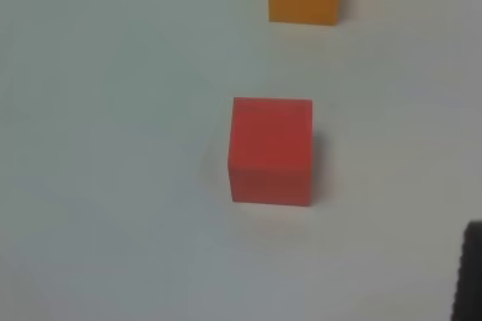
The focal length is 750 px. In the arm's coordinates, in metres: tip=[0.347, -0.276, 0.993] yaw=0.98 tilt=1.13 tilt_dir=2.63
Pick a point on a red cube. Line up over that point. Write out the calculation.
Red cube: at (271, 149)
Spot straight below the gripper: below the image
Offset right in the image ≈ 0.034 m
Offset up in the image ≈ 0.158 m
Image right, in the arm's axes = (cos(yaw), sin(yaw)) = (cos(0.98), sin(0.98)) = (0.557, 0.830)
Image up, in the arm's axes = (-sin(yaw), cos(yaw)) = (-0.830, 0.557)
Move = offset right × image right + offset up × image up = 0.034 × (0.557, 0.830) + 0.158 × (-0.830, 0.557) = (-0.112, 0.116) m
Target = tip + move = (0.347, -0.276) + (-0.112, 0.116) = (0.235, -0.160) m
Length of the move = √((-0.112)² + 0.116²) = 0.161 m
Lined up already (within 0.02 m)? 0.161 ≥ 0.02, so no
